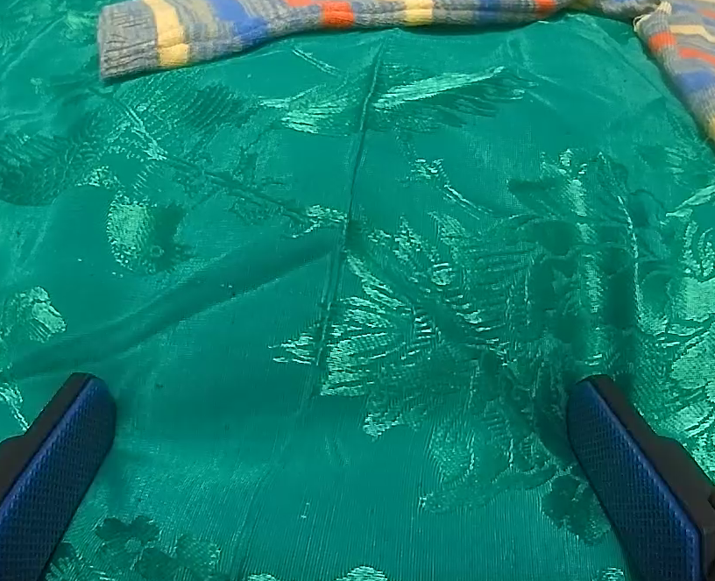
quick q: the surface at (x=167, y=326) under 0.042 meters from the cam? No
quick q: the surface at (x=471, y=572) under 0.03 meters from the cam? No
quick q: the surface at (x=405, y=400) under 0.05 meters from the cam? No
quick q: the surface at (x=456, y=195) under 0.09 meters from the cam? No
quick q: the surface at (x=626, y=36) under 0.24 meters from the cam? Yes
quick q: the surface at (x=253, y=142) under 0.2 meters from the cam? Yes
